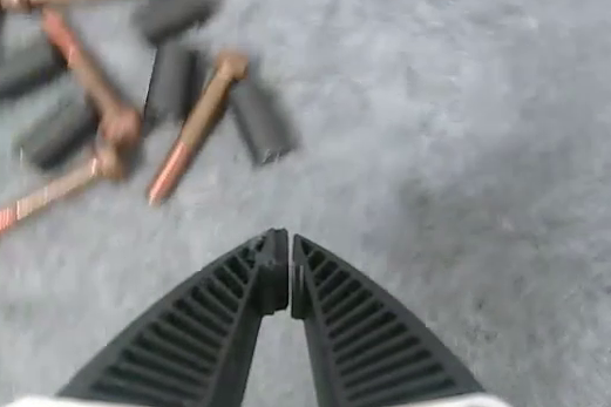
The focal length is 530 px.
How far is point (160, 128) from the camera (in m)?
0.23
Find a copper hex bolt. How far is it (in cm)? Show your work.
Pixel: (231, 65)
Edge pixels: (160, 202), (237, 53)
Span in the image = √((237 − 160)² + (202 − 53)²) = 168 px
True span ≈ 7.3 cm
Depth = focal length × true span / span in the image = 530 × 7.3 / 168 = 23.0 cm
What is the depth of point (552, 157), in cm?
24.2
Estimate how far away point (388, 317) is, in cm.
10.1
